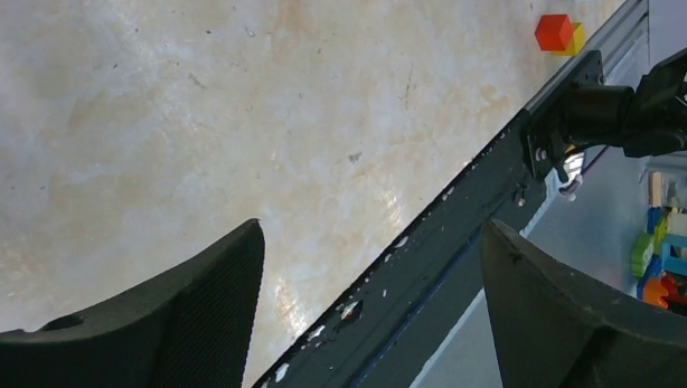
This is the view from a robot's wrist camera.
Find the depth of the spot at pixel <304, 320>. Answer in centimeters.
31.0 cm
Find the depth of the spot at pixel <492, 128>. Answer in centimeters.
43.0 cm
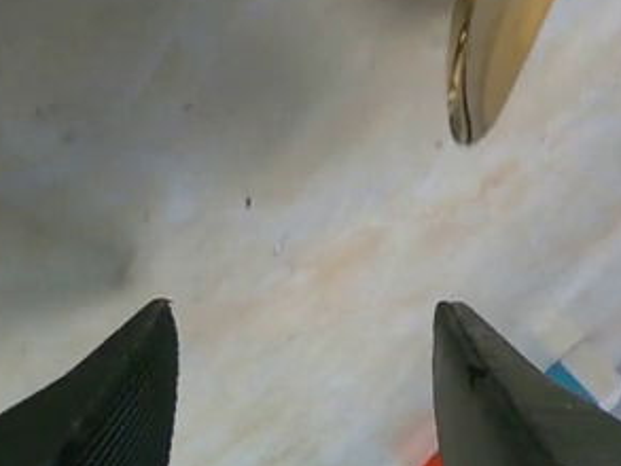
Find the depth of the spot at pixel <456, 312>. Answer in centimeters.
13.8 cm
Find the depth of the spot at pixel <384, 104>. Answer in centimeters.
16.3 cm
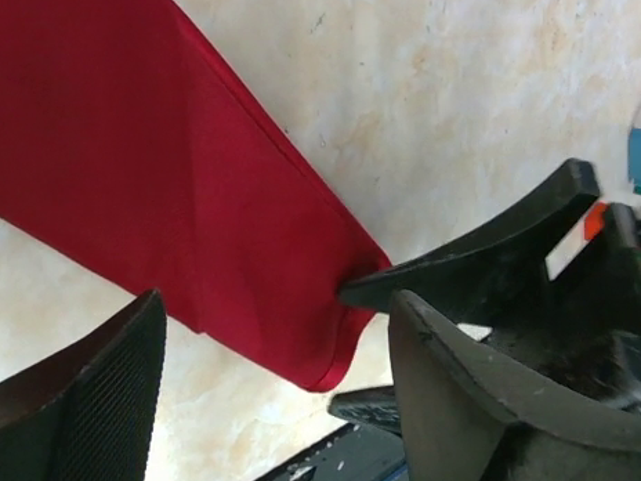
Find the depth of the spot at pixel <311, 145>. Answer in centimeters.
26.8 cm
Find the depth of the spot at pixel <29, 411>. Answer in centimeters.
7.4 cm
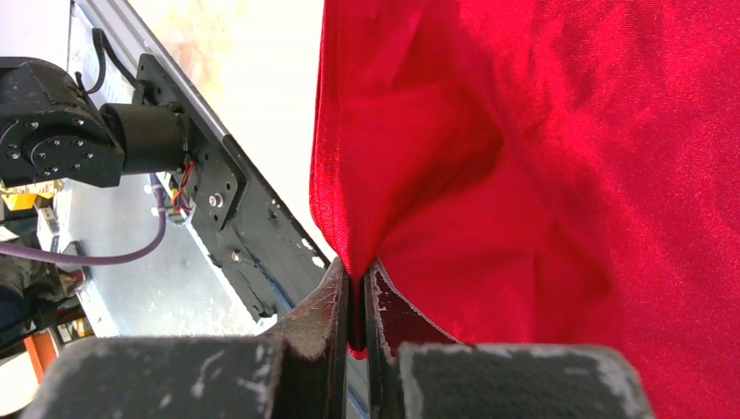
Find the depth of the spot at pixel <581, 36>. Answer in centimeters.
15.7 cm
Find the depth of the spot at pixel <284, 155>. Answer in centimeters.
29.3 cm
